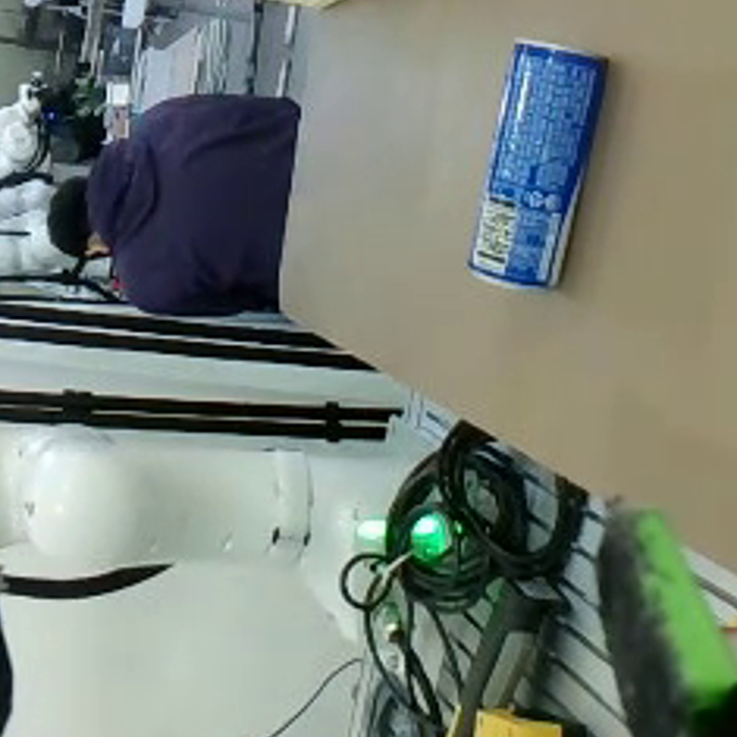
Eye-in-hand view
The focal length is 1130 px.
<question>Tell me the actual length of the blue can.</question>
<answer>132 millimetres</answer>
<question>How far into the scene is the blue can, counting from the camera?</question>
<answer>593 millimetres</answer>
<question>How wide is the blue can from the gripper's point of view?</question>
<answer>51 millimetres</answer>
